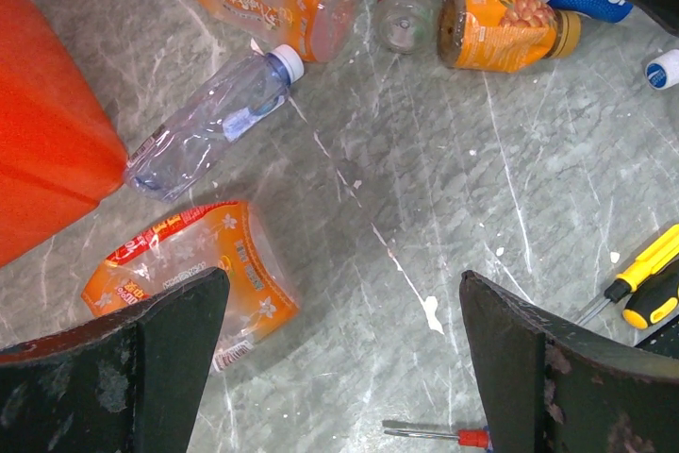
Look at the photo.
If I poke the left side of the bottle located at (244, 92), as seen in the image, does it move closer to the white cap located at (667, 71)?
yes
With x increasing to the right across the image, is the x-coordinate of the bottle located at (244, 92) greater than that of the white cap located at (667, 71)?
no
